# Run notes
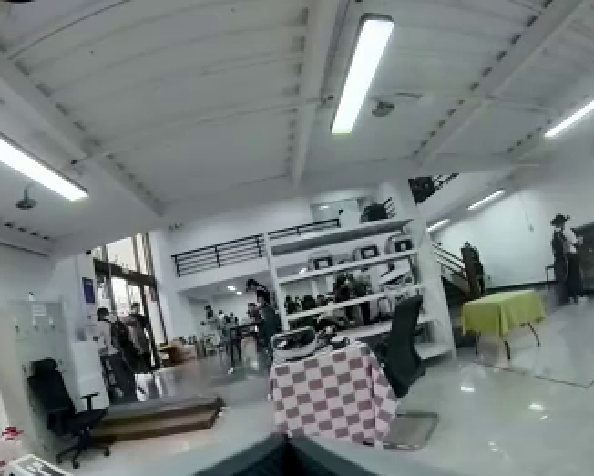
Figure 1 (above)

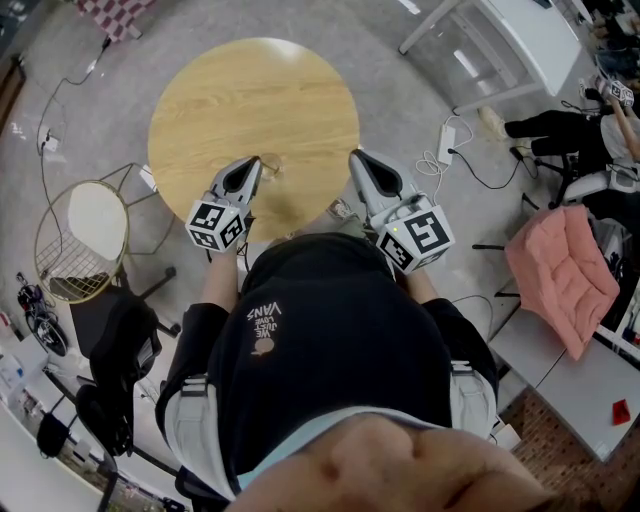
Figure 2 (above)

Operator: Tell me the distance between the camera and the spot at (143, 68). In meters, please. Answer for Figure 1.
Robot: 1.77
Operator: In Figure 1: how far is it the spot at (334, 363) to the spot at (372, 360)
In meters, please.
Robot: 0.24
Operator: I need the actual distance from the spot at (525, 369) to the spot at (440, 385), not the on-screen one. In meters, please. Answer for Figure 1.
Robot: 0.90
